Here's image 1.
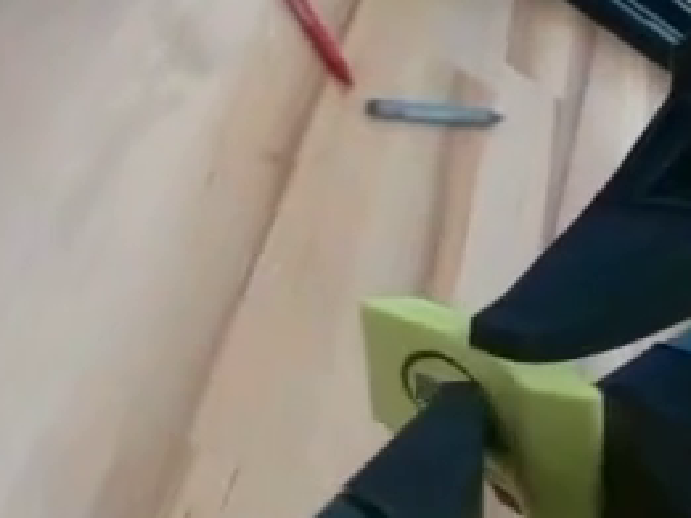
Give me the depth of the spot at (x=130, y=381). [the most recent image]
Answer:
approx. 31.9 centimetres
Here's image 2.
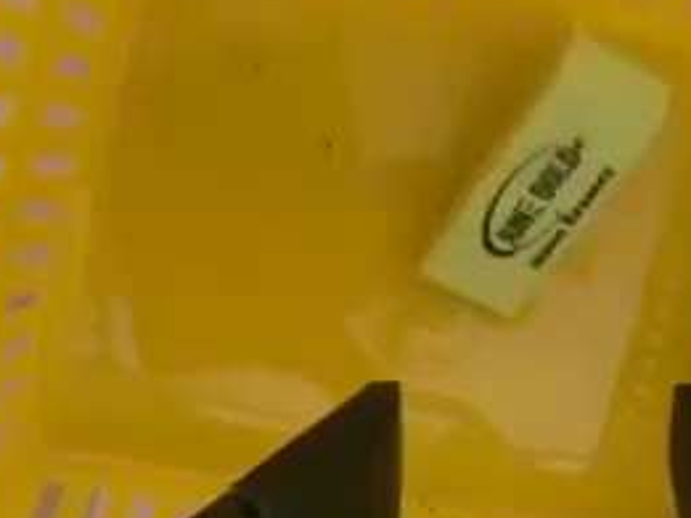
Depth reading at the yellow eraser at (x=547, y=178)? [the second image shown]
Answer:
approx. 14.1 centimetres
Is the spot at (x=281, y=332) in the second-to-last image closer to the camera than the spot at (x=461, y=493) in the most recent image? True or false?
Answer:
false
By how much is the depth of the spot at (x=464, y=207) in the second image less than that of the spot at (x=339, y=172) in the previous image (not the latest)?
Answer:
26.7 centimetres
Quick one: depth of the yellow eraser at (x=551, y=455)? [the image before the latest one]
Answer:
approx. 9.7 centimetres
